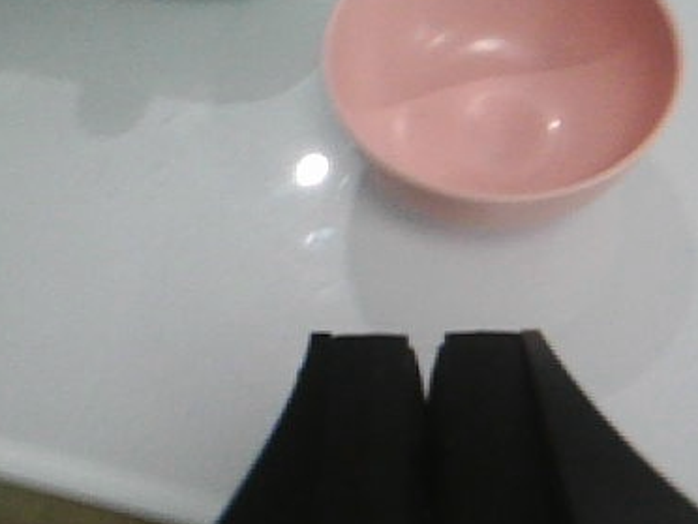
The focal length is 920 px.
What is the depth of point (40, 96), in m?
0.406
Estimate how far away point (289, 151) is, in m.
0.393
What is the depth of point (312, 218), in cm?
37.4
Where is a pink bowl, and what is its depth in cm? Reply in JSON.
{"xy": [503, 57], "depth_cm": 39.7}
